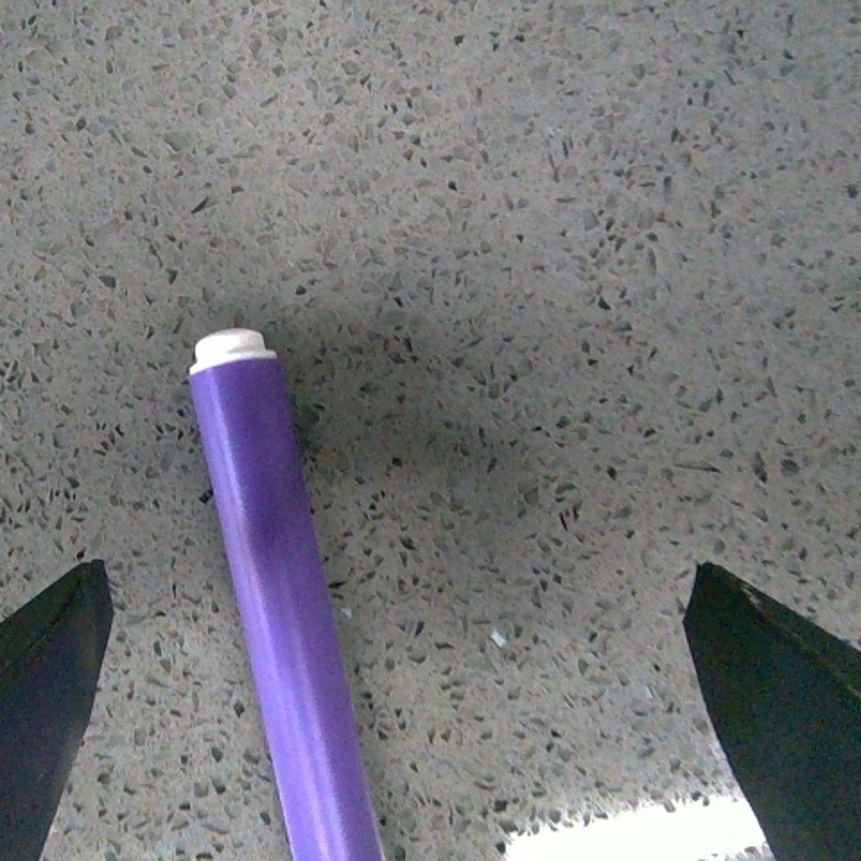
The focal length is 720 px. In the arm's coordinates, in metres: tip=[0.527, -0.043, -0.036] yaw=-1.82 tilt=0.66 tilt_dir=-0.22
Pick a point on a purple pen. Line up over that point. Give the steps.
Purple pen: pixel (241, 393)
Spot straight below the gripper: (375, 579)
Gap right in the image ≈ -0.023 m
Gap up in the image ≈ 0.030 m
Image right, in the arm's axes = (cos(yaw), sin(yaw)) = (cos(-1.82), sin(-1.82)) = (-0.247, -0.969)
Image up, in the arm's axes = (-sin(yaw), cos(yaw)) = (0.969, -0.247)
Move = gap right * image right + gap up * image up = -0.023 * (-0.247, -0.969) + 0.030 * (0.969, -0.247) = (0.035, 0.015) m
Goal = tip + move = (0.527, -0.043) + (0.035, 0.015) = (0.562, -0.028) m
Length of the move = sqrt(0.035^2 + 0.015^2) = 0.038 m
Lined up before moving (within 0.02 m)? 0.038 >= 0.02, so no
